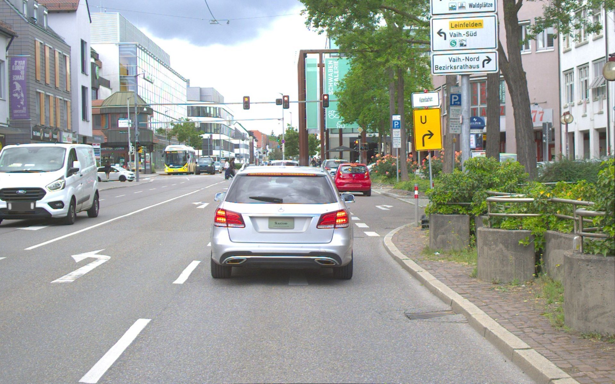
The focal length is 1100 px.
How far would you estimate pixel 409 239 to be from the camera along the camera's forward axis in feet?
68.6

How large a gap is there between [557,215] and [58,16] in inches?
2543

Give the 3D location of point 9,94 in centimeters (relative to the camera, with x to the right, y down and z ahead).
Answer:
(-1470, -462, 5456)

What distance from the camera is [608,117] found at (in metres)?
62.0

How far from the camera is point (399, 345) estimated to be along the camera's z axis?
9.24 meters

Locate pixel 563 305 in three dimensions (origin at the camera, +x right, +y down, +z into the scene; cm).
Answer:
(252, 114, 1071)

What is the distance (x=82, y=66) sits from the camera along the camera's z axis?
240 feet

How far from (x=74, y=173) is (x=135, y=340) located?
1705 centimetres

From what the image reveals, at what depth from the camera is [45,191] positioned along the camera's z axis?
25.3 m

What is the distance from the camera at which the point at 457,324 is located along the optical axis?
1037 centimetres

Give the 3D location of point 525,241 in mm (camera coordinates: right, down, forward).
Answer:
(2529, 610, 12612)

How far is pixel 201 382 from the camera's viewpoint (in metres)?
7.59

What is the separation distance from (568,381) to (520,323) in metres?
2.55

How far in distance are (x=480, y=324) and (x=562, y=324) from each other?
935mm

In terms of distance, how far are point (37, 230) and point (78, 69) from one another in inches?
1873

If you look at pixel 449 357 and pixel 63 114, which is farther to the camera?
pixel 63 114

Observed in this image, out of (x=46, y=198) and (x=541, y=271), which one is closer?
(x=541, y=271)

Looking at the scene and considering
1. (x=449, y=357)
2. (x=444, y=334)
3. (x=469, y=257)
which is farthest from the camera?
(x=469, y=257)

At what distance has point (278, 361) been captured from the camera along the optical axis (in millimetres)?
8421

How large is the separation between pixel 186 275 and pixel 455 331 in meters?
5.36

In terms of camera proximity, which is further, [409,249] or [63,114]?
[63,114]

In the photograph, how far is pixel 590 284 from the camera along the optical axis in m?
8.82

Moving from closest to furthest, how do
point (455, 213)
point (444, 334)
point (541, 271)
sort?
point (444, 334) < point (541, 271) < point (455, 213)
